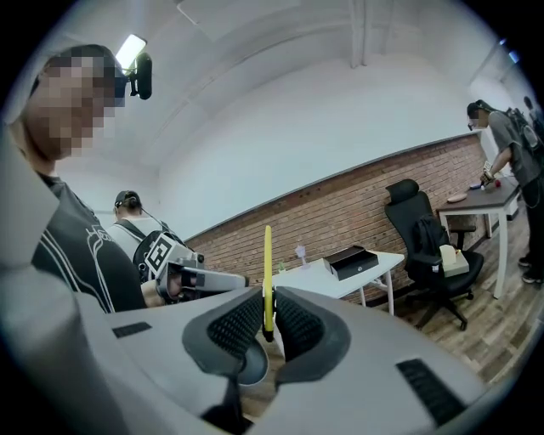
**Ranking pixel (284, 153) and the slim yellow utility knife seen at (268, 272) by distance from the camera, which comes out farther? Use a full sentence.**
Of pixel (284, 153) and the slim yellow utility knife seen at (268, 272), the one farther from the camera is pixel (284, 153).

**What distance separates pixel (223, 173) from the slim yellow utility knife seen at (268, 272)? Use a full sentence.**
The direct distance between pixel (223, 173) and the slim yellow utility knife seen at (268, 272) works out to 1537 millimetres.

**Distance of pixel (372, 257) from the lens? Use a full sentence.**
Seen from the camera, pixel (372, 257) lies at a depth of 531 millimetres.

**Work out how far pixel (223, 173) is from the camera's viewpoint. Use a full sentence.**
From the viewpoint of this photo, pixel (223, 173) is 1406 millimetres away.

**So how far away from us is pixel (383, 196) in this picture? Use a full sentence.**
In this image, the depth of pixel (383, 196) is roughly 995 millimetres.

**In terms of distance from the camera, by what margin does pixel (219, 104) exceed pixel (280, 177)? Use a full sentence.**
Taking pixel (280, 177) as the reference, pixel (219, 104) is farther away by 188 millimetres.

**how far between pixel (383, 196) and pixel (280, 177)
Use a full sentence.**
In the real scene, pixel (383, 196) and pixel (280, 177) are separated by 1029 millimetres, point to point.

